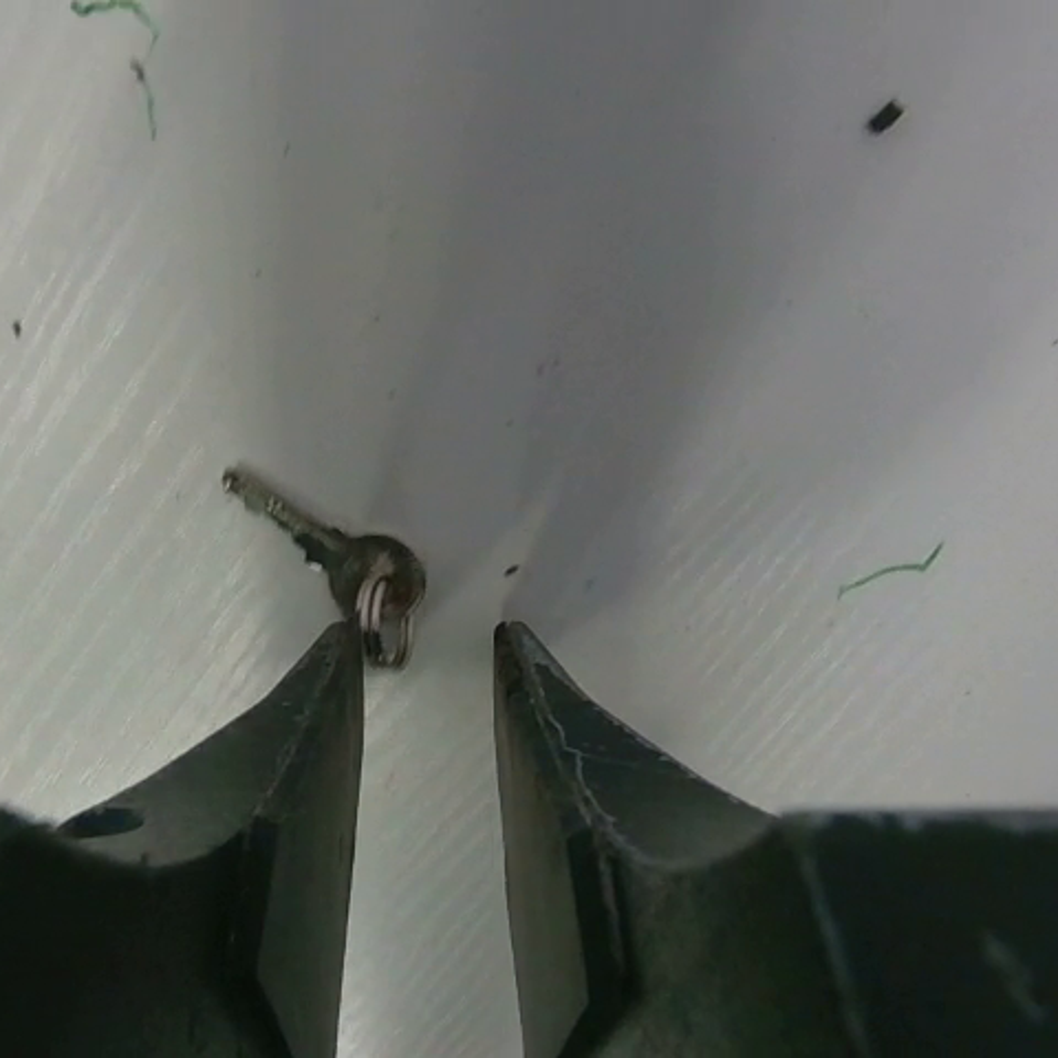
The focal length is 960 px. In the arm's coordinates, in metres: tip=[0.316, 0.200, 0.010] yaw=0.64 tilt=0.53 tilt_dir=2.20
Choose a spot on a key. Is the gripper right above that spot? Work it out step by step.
Key: at (373, 567)
Where the gripper would land: (426, 631)
Offset right in the picture ~ -0.008 m
Offset up in the picture ~ 0.011 m
Picture right, in the arm's axes = (cos(yaw), sin(yaw)) = (cos(0.64), sin(0.64)) = (0.802, 0.597)
Picture up, in the arm's axes = (-sin(yaw), cos(yaw)) = (-0.597, 0.802)
Move = offset right * picture right + offset up * picture up = -0.008 * (0.802, 0.597) + 0.011 * (-0.597, 0.802) = (-0.013, 0.004) m
New position = tip + move = (0.316, 0.200) + (-0.013, 0.004) = (0.303, 0.204) m
Distance to move = sqrt((-0.013)**2 + 0.004**2) = 0.014 m
Lined up (within 0.02 m)? 0.014 < 0.02, so yes
